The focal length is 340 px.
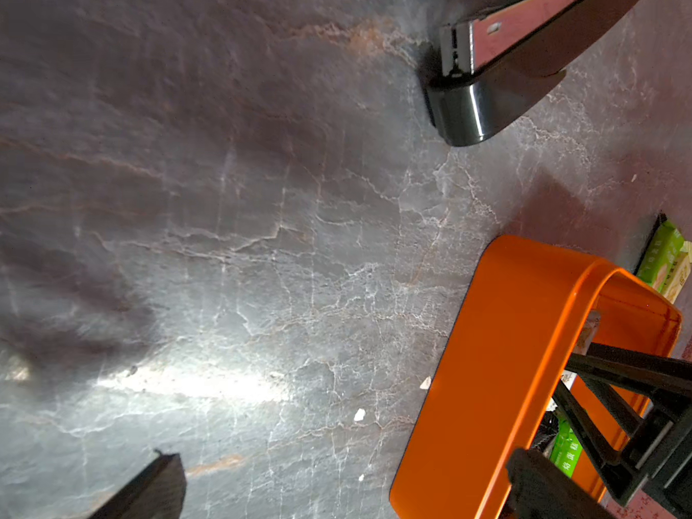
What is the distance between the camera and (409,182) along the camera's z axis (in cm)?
15.9

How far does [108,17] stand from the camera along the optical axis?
0.092m

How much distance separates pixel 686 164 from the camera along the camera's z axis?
0.337m

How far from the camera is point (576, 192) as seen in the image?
0.791 feet

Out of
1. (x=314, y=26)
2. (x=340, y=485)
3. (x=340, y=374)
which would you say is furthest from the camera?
(x=340, y=485)

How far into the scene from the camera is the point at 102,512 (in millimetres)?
70

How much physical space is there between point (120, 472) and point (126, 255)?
7.6 centimetres

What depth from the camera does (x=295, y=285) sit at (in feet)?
0.462

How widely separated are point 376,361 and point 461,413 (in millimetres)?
58

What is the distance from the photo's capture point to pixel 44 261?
0.097 m

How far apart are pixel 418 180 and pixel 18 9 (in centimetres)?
13.7

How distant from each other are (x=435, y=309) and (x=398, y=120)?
0.317ft

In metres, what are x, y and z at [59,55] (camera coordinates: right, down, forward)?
(-0.072, -0.048, 0.089)

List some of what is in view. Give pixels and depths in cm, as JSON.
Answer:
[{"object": "box", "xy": [497, 342], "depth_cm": 18.0}]

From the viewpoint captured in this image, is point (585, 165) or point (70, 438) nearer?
point (70, 438)

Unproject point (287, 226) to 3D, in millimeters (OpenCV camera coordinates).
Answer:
(-23, -12, 133)

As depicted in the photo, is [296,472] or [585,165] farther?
[585,165]

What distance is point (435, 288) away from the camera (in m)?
0.187
